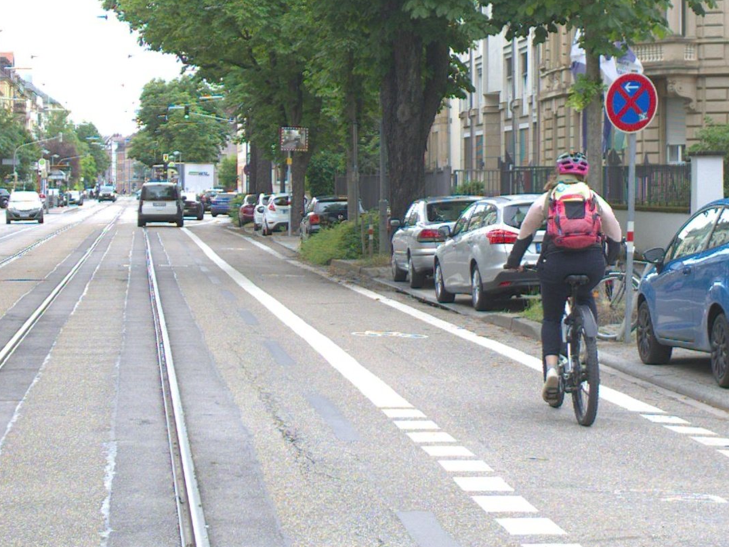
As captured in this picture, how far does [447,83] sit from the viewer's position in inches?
1765

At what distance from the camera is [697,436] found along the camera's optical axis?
14.7m

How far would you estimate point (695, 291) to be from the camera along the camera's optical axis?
1906 cm

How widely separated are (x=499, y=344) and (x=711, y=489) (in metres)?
11.0

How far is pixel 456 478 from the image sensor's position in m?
12.2

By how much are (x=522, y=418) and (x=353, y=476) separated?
3282mm

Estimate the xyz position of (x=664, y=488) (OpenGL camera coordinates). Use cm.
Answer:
(153, -109, -1199)

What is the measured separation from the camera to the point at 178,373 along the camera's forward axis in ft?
61.2

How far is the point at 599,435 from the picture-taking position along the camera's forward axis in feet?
47.3

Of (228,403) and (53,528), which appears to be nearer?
(53,528)

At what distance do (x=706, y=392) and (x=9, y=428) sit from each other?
5776 millimetres

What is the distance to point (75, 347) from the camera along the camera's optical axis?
21.7 metres

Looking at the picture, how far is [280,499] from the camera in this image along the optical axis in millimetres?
11234

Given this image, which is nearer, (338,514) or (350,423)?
(338,514)

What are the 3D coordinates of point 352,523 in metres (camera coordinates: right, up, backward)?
(-0.06, -1.13, -10.56)

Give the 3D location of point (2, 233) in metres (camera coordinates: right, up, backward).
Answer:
(-8.47, 0.92, -54.00)

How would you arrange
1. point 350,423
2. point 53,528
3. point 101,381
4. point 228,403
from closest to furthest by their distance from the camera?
1. point 53,528
2. point 350,423
3. point 228,403
4. point 101,381

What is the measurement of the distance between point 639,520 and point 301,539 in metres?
1.78

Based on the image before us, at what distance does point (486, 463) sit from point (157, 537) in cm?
325

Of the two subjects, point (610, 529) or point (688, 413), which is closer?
point (610, 529)

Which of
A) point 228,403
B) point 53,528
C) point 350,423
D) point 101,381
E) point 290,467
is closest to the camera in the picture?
point 53,528

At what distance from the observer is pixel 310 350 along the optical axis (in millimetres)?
20987

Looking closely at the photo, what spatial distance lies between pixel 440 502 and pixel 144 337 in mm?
11784
